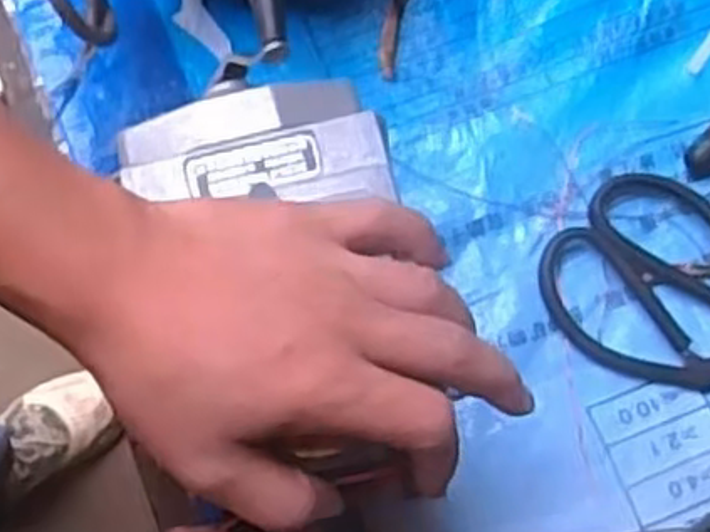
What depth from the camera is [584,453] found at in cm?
51.9

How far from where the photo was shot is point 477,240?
545mm

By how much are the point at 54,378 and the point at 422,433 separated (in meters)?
1.015

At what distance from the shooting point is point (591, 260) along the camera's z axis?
545 mm

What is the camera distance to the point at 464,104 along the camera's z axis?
560 mm

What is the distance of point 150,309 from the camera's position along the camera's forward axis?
0.341m

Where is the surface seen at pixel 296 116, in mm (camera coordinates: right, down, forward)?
(-23, -58, 422)

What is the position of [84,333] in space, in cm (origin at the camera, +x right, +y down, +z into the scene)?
(-8.6, 2.1, 34.0)

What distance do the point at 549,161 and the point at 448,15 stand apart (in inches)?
3.70

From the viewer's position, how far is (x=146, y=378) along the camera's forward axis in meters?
0.342

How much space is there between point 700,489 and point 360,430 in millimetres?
236

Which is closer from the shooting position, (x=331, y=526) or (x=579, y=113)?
(x=331, y=526)

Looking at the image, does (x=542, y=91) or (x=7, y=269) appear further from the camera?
(x=542, y=91)

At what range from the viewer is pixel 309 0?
0.570 m

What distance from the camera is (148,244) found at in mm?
352

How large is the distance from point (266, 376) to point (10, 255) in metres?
0.088

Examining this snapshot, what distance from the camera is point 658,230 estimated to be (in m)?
0.550

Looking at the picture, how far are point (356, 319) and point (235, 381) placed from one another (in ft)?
0.156

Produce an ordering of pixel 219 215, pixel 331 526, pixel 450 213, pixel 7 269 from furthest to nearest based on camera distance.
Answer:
1. pixel 450 213
2. pixel 331 526
3. pixel 219 215
4. pixel 7 269

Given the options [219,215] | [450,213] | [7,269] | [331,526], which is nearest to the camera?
[7,269]

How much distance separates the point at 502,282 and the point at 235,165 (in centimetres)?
17.6

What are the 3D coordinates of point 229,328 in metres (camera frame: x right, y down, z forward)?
(-0.041, 0.020, 0.346)

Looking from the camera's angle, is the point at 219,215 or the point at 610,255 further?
the point at 610,255
